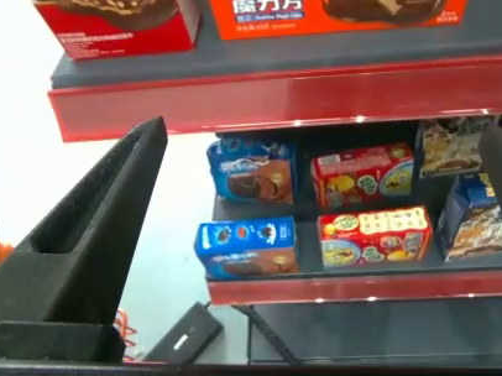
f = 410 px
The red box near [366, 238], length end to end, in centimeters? 14.1 centimeters
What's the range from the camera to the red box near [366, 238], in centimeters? 52.4 centimeters
